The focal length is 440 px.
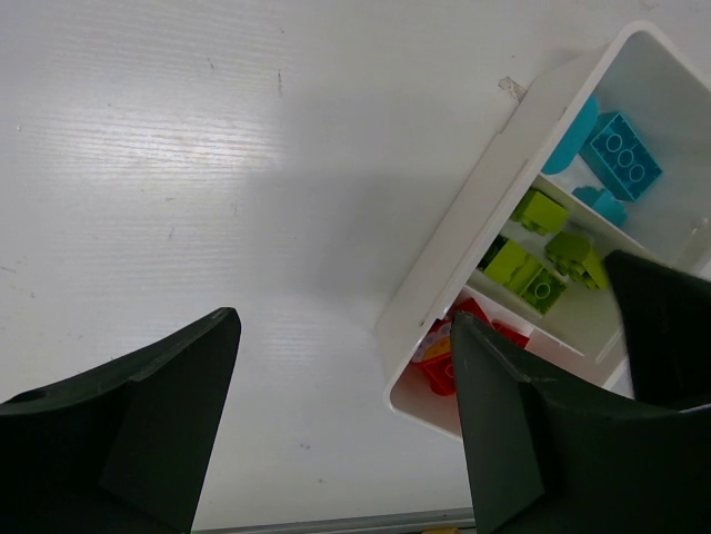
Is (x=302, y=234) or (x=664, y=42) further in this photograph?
(x=302, y=234)

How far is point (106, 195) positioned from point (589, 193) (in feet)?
1.17

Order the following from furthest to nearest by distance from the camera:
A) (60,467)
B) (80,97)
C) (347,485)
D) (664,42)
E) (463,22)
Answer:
(347,485) → (463,22) → (80,97) → (664,42) → (60,467)

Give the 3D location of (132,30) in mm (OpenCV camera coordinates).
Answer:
(-144, -155, 279)

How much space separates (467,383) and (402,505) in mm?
354

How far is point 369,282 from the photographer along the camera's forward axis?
34.9 centimetres

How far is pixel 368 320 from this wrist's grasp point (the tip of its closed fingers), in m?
0.21

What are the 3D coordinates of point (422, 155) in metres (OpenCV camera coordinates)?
(0.050, -0.087, 0.327)

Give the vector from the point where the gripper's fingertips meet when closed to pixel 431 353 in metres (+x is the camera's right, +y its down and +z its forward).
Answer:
(0.056, 0.038, 0.140)

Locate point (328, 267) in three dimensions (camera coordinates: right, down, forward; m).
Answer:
(-0.021, -0.003, 0.341)

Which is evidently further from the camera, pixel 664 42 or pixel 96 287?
pixel 96 287

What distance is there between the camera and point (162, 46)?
28.4 cm

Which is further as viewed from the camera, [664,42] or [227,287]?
[227,287]

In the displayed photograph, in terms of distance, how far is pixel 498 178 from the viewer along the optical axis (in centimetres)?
28.3

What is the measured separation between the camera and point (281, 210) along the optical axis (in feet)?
1.06

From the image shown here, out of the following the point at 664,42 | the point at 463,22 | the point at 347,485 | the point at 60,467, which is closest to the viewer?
the point at 60,467

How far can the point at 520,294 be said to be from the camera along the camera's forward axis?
339 mm

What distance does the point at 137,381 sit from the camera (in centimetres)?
8.5

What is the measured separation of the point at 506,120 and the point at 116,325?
33.5 cm

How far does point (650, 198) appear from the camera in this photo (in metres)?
0.33

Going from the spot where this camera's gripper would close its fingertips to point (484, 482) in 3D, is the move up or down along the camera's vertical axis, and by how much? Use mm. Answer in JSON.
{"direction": "down", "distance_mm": 34}

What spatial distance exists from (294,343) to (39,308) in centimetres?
19.0

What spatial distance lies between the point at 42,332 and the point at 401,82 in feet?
1.06

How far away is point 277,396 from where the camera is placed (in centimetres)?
36.5

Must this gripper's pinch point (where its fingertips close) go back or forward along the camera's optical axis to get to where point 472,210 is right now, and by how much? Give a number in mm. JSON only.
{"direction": "forward", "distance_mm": 144}

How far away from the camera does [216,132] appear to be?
30.3cm

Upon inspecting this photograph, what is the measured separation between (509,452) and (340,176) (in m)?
0.26
